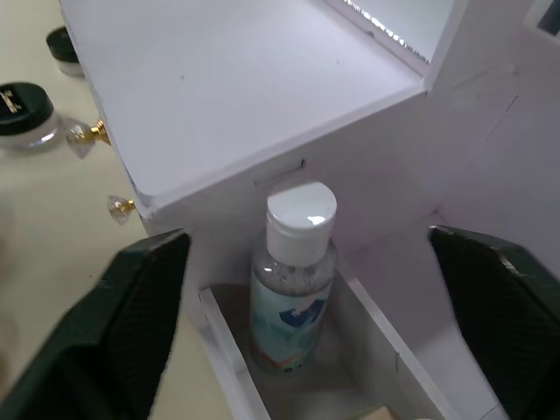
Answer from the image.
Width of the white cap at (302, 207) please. about 0.9 in
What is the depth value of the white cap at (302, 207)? about 4.4 in
